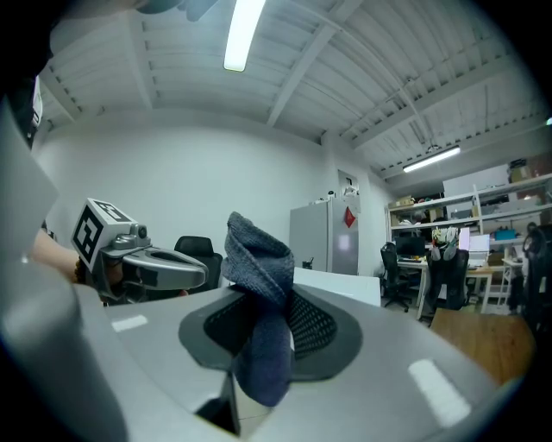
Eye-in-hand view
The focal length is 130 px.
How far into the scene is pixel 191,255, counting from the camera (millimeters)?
about 1051 mm

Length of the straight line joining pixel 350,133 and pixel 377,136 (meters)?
about 0.453 m

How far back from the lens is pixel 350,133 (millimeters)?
about 1787 mm

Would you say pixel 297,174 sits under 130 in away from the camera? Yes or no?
yes

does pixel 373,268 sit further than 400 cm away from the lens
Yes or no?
no

